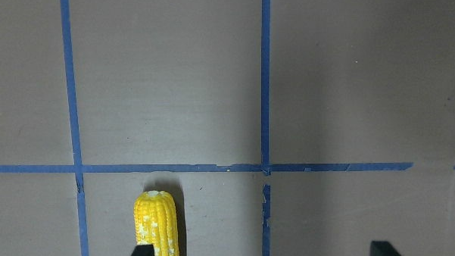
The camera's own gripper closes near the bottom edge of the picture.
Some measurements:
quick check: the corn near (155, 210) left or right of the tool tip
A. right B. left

B.

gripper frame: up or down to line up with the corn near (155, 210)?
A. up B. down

B.

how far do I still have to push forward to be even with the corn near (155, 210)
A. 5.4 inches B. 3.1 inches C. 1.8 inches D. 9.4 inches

D.

